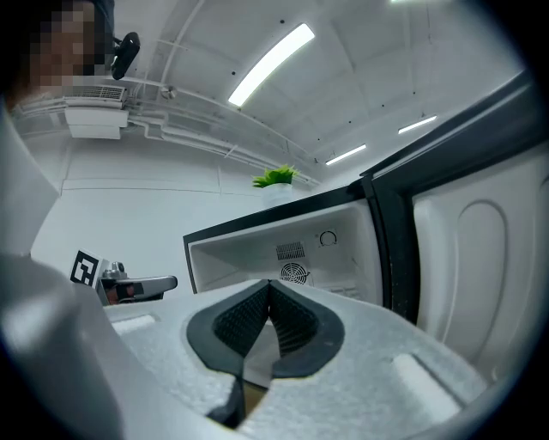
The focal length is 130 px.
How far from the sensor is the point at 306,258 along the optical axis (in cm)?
36.8

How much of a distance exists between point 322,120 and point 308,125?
14.20 inches

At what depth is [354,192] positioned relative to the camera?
145 mm

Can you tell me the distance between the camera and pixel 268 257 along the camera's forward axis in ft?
1.378

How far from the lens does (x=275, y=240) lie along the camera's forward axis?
0.410 metres

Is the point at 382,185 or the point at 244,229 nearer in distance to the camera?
the point at 382,185

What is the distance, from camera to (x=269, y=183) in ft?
1.195

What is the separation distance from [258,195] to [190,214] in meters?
1.525

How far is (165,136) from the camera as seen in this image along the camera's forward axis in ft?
4.312

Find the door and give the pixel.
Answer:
(480,257)

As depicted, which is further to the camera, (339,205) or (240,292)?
(339,205)

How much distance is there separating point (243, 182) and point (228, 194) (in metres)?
0.477

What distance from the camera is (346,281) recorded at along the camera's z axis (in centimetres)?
31.3

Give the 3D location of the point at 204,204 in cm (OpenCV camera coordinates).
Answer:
(-121.4, -22.6, 206.8)

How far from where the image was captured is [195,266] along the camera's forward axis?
284mm

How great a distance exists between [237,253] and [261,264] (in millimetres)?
90

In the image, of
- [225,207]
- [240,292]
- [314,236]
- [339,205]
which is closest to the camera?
[240,292]

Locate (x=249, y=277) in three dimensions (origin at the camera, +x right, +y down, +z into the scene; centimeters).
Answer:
(-9.3, 21.2, 43.7)
